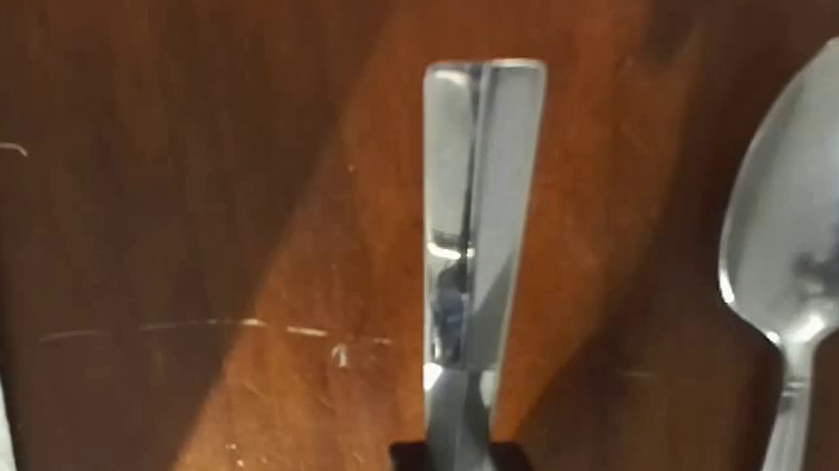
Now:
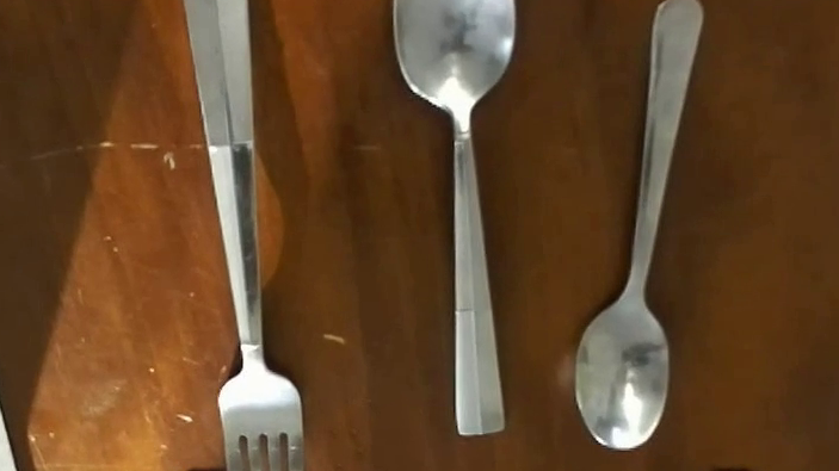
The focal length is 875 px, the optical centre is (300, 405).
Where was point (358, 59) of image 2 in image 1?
[650, 250]
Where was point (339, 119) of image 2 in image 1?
[603, 331]
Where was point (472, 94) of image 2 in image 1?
[823, 324]
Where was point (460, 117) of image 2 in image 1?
[796, 355]
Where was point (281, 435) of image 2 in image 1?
out of view
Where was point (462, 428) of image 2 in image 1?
out of view
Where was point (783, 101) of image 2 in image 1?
out of view
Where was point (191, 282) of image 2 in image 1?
out of view
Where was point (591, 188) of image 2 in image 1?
out of view
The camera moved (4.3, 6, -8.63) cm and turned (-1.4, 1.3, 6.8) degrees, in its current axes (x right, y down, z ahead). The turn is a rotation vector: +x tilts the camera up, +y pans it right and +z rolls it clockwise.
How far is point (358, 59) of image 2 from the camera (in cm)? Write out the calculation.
Same point in image 1: (650, 250)
Lens distortion: small
With the camera's turn undone = (650, 250) rotated by (1.4, -1.3, -6.8) degrees = (607, 190)
Disparity in x = 607 - 358 = 249 px
Pixels from centre = 607 - 300 = 307 px
Depth = (focal length * move right - pixels from centre * move ahead) / disparity = (875 * 4.3 - 307 * (-8.63)) / 249 = (3762.5 - (-2649.41)) / 249 = 6411.91 / 249 = 25.8 cm
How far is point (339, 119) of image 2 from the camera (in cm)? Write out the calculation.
Same point in image 1: (603, 331)
Lens distortion: small
With the camera's turn undone = (603, 331) rotated by (1.4, -1.3, -6.8) degrees = (570, 276)
Disparity in x = 570 - 339 = 231 px
Pixels from centre = 570 - 300 = 270 px
Depth = (focal length * move right - pixels from centre * move ahead) / disparity = (875 * 4.3 - 270 * (-8.63)) / 231 = (3762.5 - (-2330.1)) / 231 = 6092.6 / 231 = 26.4 cm
